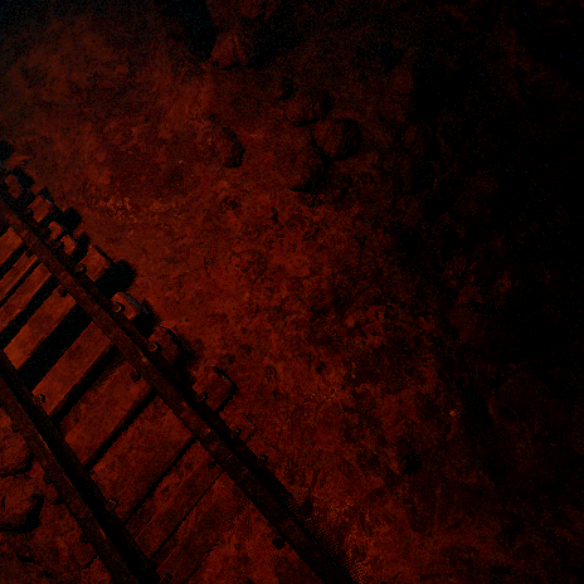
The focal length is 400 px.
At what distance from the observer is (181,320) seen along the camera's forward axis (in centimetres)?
254

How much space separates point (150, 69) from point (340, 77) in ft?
5.96

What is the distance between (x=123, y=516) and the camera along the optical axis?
205cm

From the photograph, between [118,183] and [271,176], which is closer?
[271,176]

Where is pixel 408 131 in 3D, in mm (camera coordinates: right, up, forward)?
(665, 901, 2287)

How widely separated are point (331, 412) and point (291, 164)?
1.58 metres

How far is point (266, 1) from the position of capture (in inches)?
111

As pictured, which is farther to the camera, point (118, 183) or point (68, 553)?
point (118, 183)

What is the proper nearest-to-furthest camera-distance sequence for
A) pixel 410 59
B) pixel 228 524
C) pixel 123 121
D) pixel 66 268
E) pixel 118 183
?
1. pixel 228 524
2. pixel 410 59
3. pixel 66 268
4. pixel 118 183
5. pixel 123 121

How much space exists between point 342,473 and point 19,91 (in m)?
4.50

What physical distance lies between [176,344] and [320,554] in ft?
4.27

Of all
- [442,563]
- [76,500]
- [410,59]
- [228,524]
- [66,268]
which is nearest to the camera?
[442,563]

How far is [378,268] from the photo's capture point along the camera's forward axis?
222 centimetres

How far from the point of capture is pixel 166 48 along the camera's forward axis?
3.45 metres

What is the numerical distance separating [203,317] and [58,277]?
963mm

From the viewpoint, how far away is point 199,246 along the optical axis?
273 centimetres

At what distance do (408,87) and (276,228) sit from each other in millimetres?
1075

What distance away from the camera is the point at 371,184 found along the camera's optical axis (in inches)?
94.1

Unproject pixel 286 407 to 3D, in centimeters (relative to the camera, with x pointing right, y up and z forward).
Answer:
(-2, -58, 198)

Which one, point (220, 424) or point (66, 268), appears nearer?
point (220, 424)

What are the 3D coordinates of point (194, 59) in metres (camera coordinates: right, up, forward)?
(-0.70, 1.68, 3.08)

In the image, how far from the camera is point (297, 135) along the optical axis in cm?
268

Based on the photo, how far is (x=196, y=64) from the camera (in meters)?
3.11
